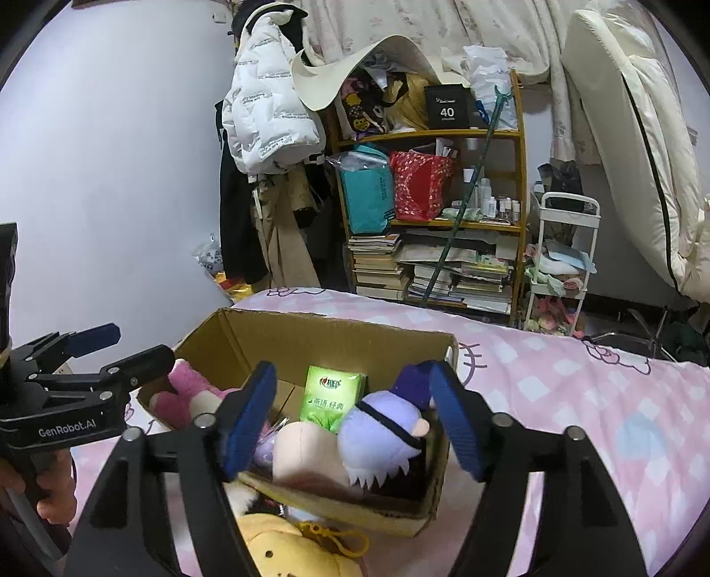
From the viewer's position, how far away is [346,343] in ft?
0.805

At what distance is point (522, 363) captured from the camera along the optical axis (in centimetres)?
30.3

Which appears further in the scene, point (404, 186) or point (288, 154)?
point (404, 186)

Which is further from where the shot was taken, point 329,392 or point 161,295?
point 161,295

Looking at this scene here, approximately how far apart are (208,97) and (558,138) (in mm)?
1527

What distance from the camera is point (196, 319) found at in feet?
3.851

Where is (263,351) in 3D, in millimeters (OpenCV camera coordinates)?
(-104, 65, 297)

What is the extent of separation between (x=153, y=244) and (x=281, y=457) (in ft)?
3.758

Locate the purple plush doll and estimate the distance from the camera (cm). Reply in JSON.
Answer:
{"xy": [383, 433], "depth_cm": 16.1}

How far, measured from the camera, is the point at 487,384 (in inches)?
11.20

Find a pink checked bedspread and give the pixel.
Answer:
(598, 399)

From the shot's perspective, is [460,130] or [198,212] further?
[198,212]

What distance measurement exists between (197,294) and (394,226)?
0.943 m

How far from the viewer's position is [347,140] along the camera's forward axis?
0.923 meters

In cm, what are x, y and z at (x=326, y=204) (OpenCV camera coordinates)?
(-12.4, -40.4, 118.3)

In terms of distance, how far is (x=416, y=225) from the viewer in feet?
3.268

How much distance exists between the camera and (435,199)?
0.895 meters

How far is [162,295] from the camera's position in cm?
100.2

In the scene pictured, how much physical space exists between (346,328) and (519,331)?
30.2cm
